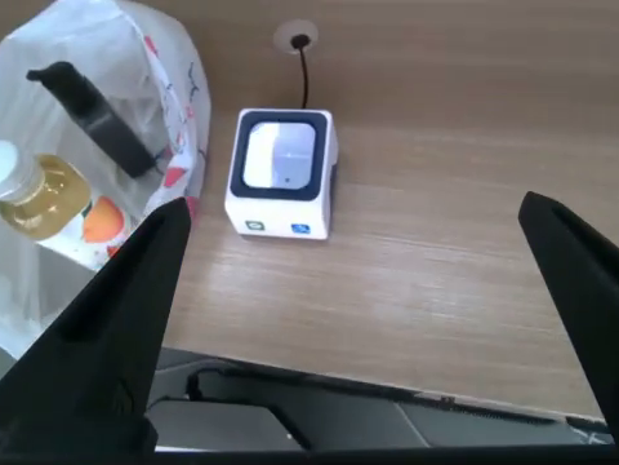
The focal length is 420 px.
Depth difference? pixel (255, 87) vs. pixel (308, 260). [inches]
approximately 4.0 in
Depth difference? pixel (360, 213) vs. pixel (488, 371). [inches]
approximately 2.9 in
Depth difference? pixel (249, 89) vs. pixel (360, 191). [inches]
approximately 3.1 in
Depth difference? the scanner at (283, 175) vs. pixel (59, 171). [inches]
approximately 2.9 in
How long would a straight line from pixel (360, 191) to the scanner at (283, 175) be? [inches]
approximately 3.6 in
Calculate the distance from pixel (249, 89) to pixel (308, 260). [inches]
approximately 9.3 in
